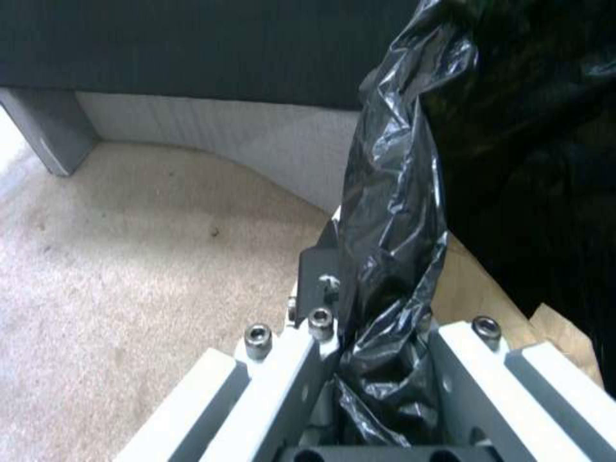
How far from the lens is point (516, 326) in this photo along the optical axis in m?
0.215

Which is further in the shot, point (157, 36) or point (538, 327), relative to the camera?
point (157, 36)

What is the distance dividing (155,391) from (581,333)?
0.452 metres

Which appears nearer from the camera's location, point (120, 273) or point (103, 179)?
point (120, 273)

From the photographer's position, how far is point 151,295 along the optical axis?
0.501 metres

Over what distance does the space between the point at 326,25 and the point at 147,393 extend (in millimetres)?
410

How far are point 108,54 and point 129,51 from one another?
41mm

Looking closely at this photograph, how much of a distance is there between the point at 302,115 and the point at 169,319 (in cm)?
30.2

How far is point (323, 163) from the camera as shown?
481 mm

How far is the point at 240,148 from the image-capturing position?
1.983ft

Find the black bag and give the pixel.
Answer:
[392,256]

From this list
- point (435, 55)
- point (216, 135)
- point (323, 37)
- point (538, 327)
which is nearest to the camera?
point (435, 55)

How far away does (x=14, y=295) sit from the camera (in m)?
0.530

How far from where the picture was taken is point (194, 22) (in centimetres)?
37.2

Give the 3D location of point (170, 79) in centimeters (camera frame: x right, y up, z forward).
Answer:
(-18.6, 16.6, 43.6)

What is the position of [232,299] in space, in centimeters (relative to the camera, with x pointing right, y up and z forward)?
(-10.8, -7.1, 48.1)

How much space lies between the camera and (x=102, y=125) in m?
0.718

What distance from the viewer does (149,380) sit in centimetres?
42.7
